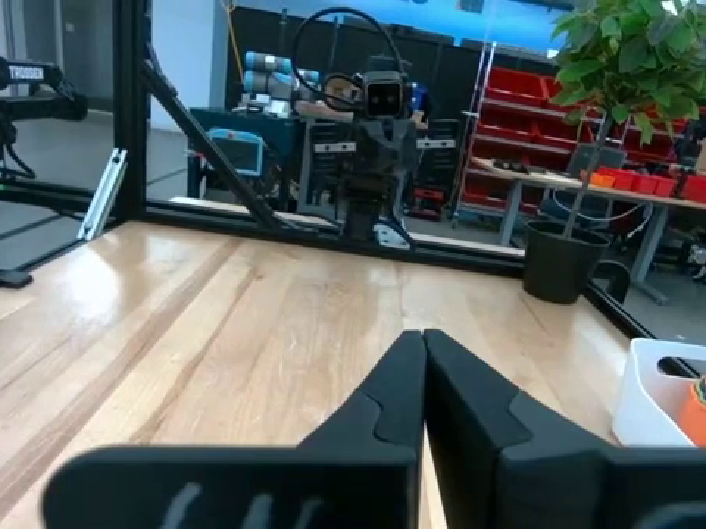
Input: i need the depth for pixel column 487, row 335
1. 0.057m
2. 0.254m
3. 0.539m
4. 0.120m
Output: 3
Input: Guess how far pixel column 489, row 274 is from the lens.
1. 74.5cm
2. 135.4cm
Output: 1
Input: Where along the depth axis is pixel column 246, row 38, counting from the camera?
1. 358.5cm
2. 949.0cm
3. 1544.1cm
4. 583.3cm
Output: 1
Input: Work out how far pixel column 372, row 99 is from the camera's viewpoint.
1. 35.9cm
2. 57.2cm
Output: 2
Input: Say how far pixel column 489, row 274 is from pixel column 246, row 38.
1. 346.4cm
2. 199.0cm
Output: 1
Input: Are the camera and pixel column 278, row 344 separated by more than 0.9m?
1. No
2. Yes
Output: 1
